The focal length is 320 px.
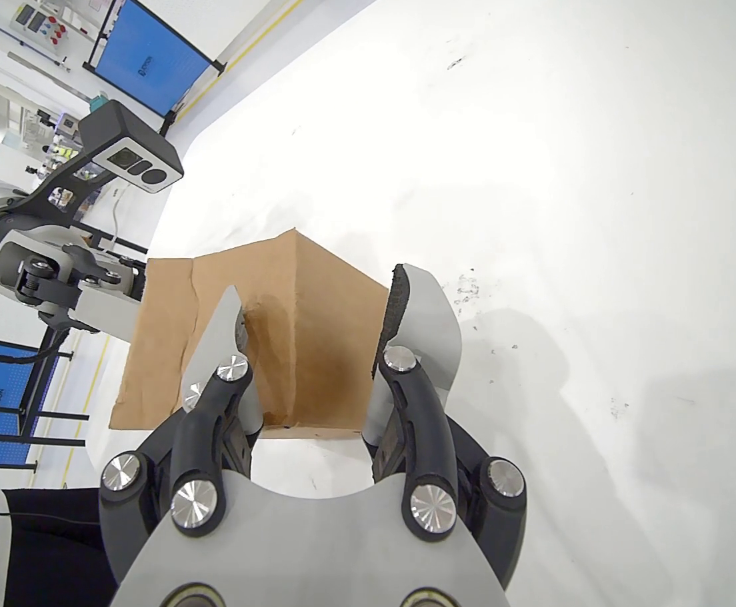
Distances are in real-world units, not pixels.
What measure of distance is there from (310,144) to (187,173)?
14.24 inches

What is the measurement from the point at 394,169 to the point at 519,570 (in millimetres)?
224

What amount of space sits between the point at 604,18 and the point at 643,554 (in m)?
0.242

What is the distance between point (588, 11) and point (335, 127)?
0.643 feet

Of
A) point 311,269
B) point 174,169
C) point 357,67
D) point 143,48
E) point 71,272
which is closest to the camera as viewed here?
point 311,269

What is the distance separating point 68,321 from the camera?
0.173 metres

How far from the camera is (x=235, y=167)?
0.403m

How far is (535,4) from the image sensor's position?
0.190 meters

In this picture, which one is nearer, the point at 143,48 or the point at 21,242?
the point at 21,242

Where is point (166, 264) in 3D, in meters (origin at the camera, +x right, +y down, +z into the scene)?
(-0.102, -0.019, 0.149)

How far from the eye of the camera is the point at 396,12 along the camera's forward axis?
0.274 m

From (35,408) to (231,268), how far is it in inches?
55.96

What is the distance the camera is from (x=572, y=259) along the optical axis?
0.146 meters

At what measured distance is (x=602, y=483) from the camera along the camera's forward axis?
0.121 m

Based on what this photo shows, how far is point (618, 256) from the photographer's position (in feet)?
0.446

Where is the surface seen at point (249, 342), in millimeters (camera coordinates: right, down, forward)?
(-46, 15, 120)

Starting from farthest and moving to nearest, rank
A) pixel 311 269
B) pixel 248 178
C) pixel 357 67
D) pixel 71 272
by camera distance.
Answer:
pixel 248 178 → pixel 357 67 → pixel 71 272 → pixel 311 269

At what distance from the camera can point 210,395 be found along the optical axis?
7.6 centimetres

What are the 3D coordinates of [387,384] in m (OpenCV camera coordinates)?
(0.004, 0.021, 0.086)

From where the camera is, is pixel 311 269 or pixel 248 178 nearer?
pixel 311 269

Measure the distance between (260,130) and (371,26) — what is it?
0.178 m

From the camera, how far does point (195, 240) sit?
1.365 ft

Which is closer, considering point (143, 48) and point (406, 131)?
point (406, 131)
